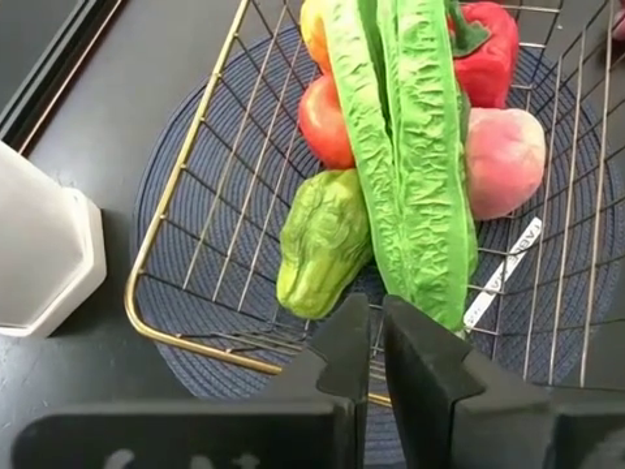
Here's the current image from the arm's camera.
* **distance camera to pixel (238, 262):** 32.7 cm
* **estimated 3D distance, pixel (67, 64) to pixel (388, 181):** 37.3 cm
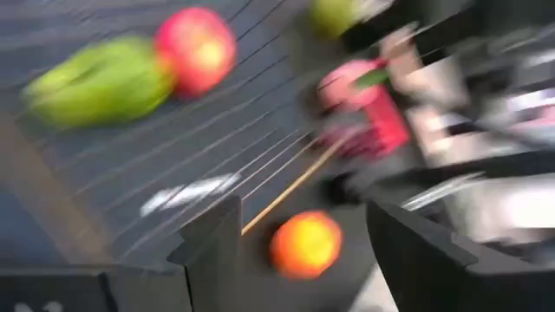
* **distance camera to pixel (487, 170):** 55.1 cm
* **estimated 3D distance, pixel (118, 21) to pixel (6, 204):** 19.1 cm
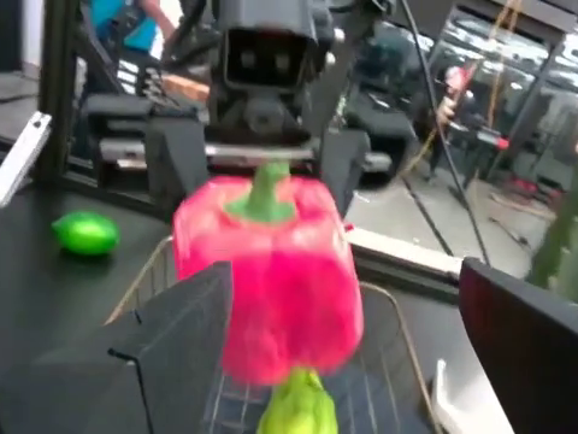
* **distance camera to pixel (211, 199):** 14.1 cm
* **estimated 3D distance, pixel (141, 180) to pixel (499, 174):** 506.3 cm
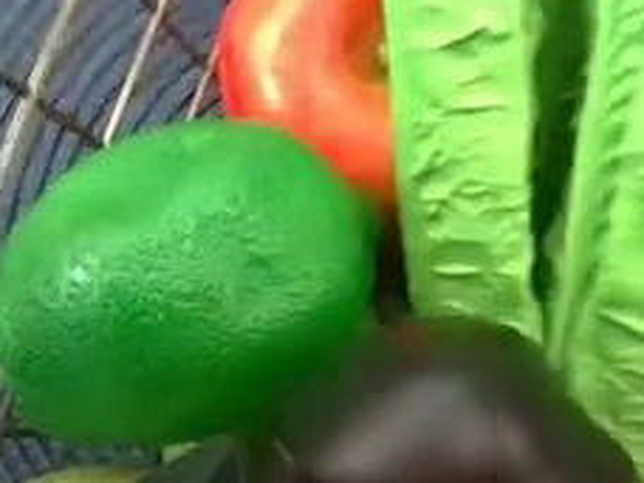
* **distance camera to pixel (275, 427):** 12.6 cm
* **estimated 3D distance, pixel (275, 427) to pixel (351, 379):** 1.3 cm
